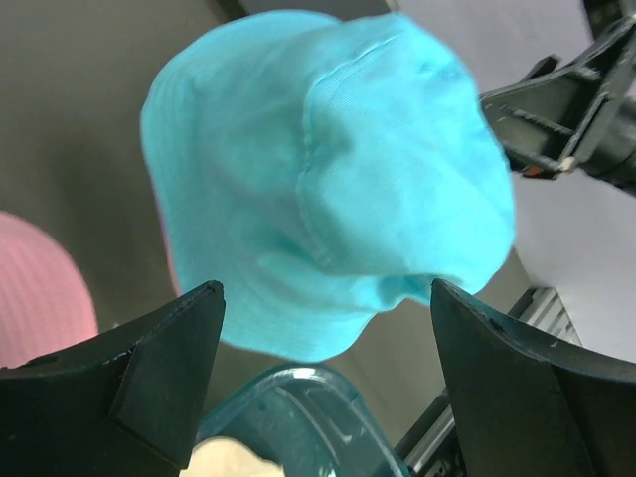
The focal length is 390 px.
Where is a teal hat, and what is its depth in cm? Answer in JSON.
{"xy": [328, 164], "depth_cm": 15.7}
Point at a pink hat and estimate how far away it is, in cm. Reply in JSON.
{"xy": [47, 313], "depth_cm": 22.5}
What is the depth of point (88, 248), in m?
0.330
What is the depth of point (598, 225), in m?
0.547
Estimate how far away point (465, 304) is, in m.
0.113
